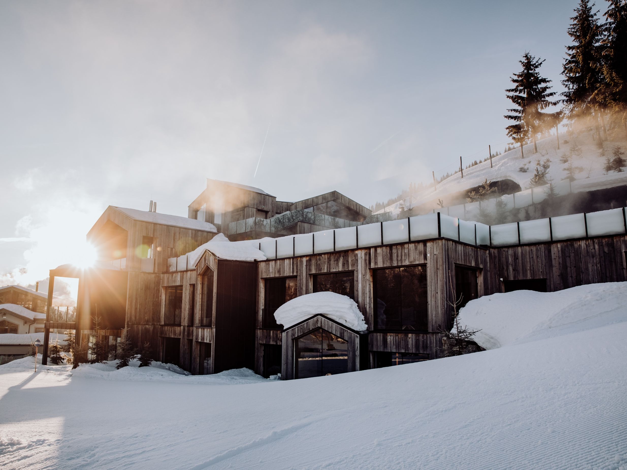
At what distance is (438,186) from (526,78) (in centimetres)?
2047

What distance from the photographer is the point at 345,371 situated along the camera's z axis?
1536 centimetres

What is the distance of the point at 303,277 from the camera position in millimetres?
18088

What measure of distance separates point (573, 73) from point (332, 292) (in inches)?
1573

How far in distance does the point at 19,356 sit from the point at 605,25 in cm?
5921

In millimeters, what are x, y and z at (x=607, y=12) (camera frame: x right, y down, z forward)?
(26907, -20389, 37134)

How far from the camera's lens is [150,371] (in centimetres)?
1798

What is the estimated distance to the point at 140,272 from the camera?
24012 millimetres

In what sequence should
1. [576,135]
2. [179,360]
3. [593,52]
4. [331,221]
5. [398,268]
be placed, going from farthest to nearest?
1. [576,135]
2. [593,52]
3. [331,221]
4. [179,360]
5. [398,268]

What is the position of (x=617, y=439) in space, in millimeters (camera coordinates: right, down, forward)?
(2572, 1733, 3436)

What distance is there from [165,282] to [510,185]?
3514 cm

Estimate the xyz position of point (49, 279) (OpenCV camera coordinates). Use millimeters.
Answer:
(-16527, 2817, 24150)

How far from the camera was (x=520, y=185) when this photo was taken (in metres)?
42.2

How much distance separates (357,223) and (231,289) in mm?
16758

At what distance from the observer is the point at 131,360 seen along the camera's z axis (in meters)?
20.6

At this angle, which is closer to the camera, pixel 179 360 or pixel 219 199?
pixel 179 360

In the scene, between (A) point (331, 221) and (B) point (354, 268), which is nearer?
(B) point (354, 268)

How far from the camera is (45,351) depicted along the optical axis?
2315 cm

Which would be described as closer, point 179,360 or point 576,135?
point 179,360

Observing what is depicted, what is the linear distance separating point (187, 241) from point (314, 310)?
13759 mm

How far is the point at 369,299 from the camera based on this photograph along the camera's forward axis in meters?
15.8

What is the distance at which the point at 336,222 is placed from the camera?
30627 millimetres

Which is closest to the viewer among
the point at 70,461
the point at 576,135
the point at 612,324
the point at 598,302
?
the point at 70,461
